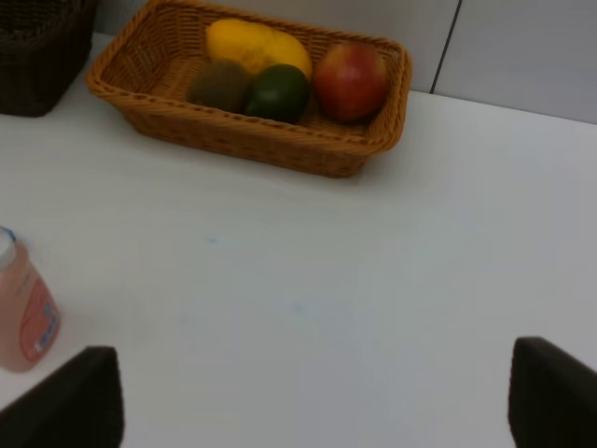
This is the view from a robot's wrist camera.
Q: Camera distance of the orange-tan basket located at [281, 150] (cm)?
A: 53 cm
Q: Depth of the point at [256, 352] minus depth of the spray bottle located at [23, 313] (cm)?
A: 6 cm
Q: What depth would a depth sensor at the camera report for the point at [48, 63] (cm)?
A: 55 cm
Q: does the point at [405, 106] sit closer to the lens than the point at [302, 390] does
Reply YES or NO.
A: NO
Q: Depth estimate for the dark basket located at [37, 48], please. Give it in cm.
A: 51 cm
